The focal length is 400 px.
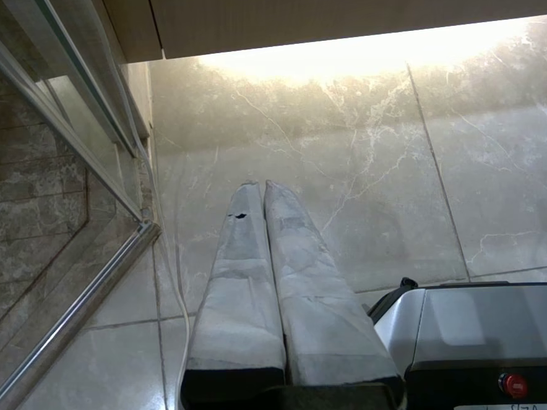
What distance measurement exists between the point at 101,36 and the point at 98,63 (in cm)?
4.2

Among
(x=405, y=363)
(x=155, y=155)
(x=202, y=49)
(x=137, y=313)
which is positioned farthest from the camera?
(x=155, y=155)

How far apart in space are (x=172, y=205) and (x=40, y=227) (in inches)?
9.83

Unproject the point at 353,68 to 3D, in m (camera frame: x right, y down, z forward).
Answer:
(0.168, -0.299, 0.918)

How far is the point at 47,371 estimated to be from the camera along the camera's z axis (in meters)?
0.643

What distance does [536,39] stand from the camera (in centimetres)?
98.9

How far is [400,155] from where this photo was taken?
0.865 metres

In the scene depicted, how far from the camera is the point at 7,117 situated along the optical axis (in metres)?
0.759

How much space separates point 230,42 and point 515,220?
2.126ft

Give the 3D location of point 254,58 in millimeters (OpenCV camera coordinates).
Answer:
(-47, -311, 864)

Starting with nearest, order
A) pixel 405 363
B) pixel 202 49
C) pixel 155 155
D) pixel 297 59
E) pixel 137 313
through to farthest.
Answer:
pixel 405 363 → pixel 202 49 → pixel 137 313 → pixel 155 155 → pixel 297 59

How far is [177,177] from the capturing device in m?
0.799

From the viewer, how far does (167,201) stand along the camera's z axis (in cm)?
78.2

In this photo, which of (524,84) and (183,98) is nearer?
(183,98)

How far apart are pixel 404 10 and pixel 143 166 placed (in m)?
0.516

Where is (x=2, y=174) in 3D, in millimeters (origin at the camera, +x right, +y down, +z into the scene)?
(-530, -60, 719)

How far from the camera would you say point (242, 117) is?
0.855 m

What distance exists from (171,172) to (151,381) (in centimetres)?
39.8

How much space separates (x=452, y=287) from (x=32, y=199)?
0.717m

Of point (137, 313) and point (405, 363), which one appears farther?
point (137, 313)

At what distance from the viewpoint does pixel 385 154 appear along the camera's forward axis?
2.831ft

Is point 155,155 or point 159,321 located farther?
point 155,155

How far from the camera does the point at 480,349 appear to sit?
1.695 feet
